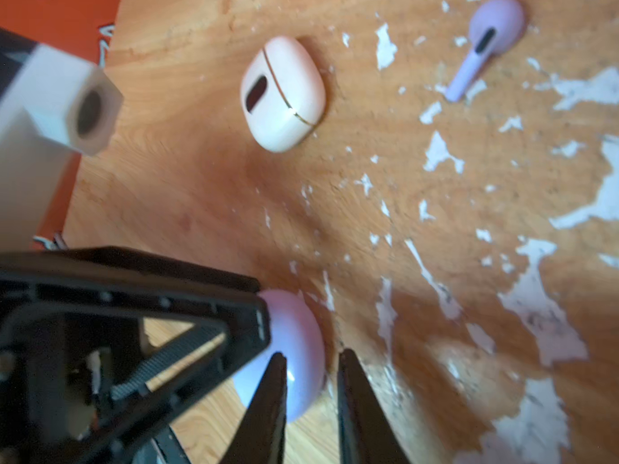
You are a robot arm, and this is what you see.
Does moving the lavender earbud at (x=498, y=17) to the image centre require increasing its x-coordinate? no
Which side of the lavender earbud at (x=498, y=17) is its far side from the gripper, left or right, as the camera sees it? right
